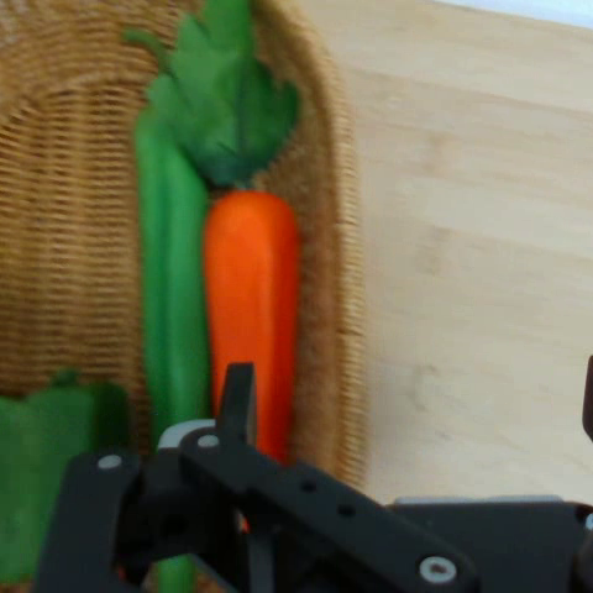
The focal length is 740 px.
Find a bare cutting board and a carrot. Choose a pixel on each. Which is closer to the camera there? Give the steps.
Bare cutting board: pixel (493, 247), depth ≈ 36.2 cm
Carrot: pixel (251, 310), depth ≈ 32.4 cm
Compare the depths: 32.4 < 36.2
Closer to the camera: carrot
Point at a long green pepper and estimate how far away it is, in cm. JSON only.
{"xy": [174, 298], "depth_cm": 33.3}
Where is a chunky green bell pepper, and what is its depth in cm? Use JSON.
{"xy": [19, 477], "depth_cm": 29.4}
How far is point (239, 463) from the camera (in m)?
0.129
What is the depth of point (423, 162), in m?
0.373
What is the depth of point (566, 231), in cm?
36.0
